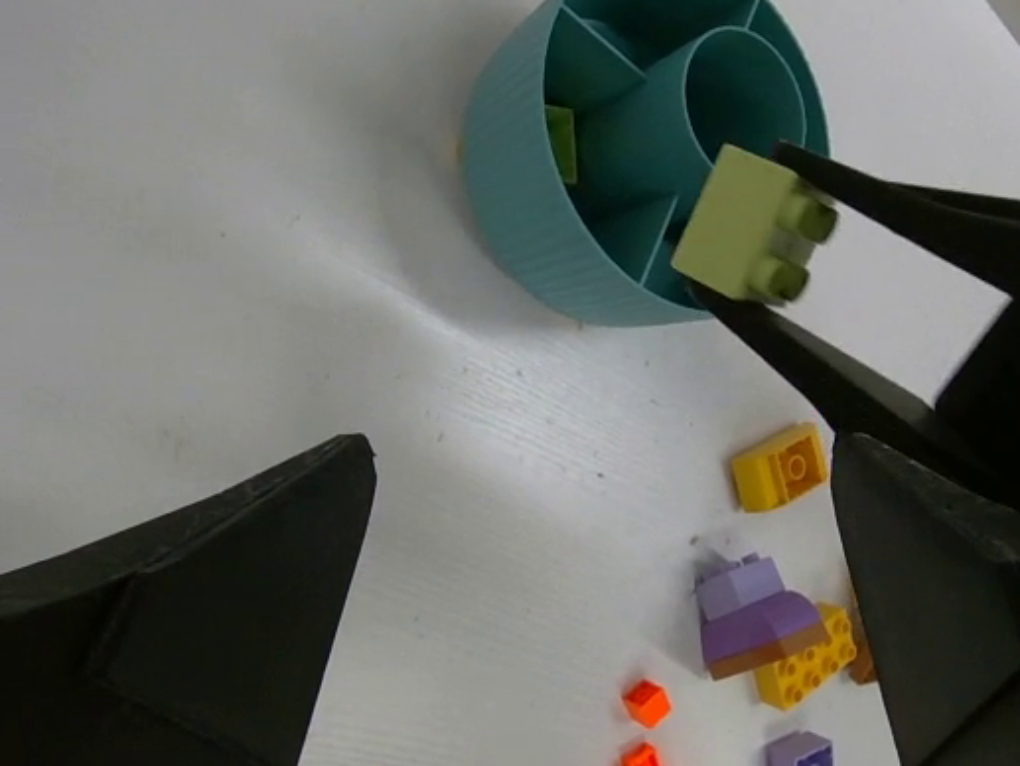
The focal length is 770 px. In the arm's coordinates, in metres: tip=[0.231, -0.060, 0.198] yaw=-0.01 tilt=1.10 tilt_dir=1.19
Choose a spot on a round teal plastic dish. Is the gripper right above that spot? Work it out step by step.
Round teal plastic dish: pixel (654, 77)
Going straight down, the gripper lands at: (335, 444)
Error right in the image ≈ 0.084 m
Error up in the image ≈ 0.134 m
Image right, in the arm's axes = (cos(yaw), sin(yaw)) = (cos(-0.01), sin(-0.01)) = (1.000, -0.010)
Image up, in the arm's axes = (-sin(yaw), cos(yaw)) = (0.010, 1.000)
Move = error right × image right + error up × image up = 0.084 × (1.000, -0.010) + 0.134 × (0.010, 1.000) = (0.085, 0.133) m
New position = tip + move = (0.231, -0.060) + (0.085, 0.133) = (0.316, 0.073) m
Length of the move = √(0.085² + 0.133²) = 0.158 m
Lined up (within 0.02 m)? 0.158 ≥ 0.02, so no
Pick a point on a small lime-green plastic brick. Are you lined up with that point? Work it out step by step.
Small lime-green plastic brick: pixel (760, 222)
Going straight down, the gripper lands at: (335, 444)
Error right in the image ≈ 0.040 m
Error up in the image ≈ 0.049 m
Image right, in the arm's axes = (cos(yaw), sin(yaw)) = (cos(-0.01), sin(-0.01)) = (1.000, -0.010)
Image up, in the arm's axes = (-sin(yaw), cos(yaw)) = (0.010, 1.000)
Move = error right × image right + error up × image up = 0.040 × (1.000, -0.010) + 0.049 × (0.010, 1.000) = (0.040, 0.049) m
New position = tip + move = (0.231, -0.060) + (0.040, 0.049) = (0.271, -0.011) m
Length of the move = √(0.040² + 0.049²) = 0.063 m
Lined up (within 0.02 m)? 0.063 ≥ 0.02, so no
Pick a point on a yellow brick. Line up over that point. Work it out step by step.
Yellow brick: pixel (786, 682)
Going straight down, the gripper lands at: (335, 444)
Error right in the image ≈ 0.239 m
Error up in the image ≈ -0.134 m
Image right, in the arm's axes = (cos(yaw), sin(yaw)) = (cos(-0.01), sin(-0.01)) = (1.000, -0.010)
Image up, in the arm's axes = (-sin(yaw), cos(yaw)) = (0.010, 1.000)
Move = error right × image right + error up × image up = 0.239 × (1.000, -0.010) + (-0.134) × (0.010, 1.000) = (0.238, -0.136) m
New position = tip + move = (0.231, -0.060) + (0.238, -0.136) = (0.469, -0.196) m
Length of the move = √(0.238² + (-0.136)²) = 0.274 m
Lined up already (within 0.02 m)? 0.274 ≥ 0.02, so no
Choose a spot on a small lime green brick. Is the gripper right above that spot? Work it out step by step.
Small lime green brick: pixel (567, 139)
Going straight down, the gripper lands at: (335, 444)
Error right in the image ≈ 0.075 m
Error up in the image ≈ 0.124 m
Image right, in the arm's axes = (cos(yaw), sin(yaw)) = (cos(-0.01), sin(-0.01)) = (1.000, -0.010)
Image up, in the arm's axes = (-sin(yaw), cos(yaw)) = (0.010, 1.000)
Move = error right × image right + error up × image up = 0.075 × (1.000, -0.010) + 0.124 × (0.010, 1.000) = (0.076, 0.123) m
New position = tip + move = (0.231, -0.060) + (0.076, 0.123) = (0.307, 0.063) m
Length of the move = √(0.076² + 0.123²) = 0.145 m
Lined up (within 0.02 m)? 0.145 ≥ 0.02, so no
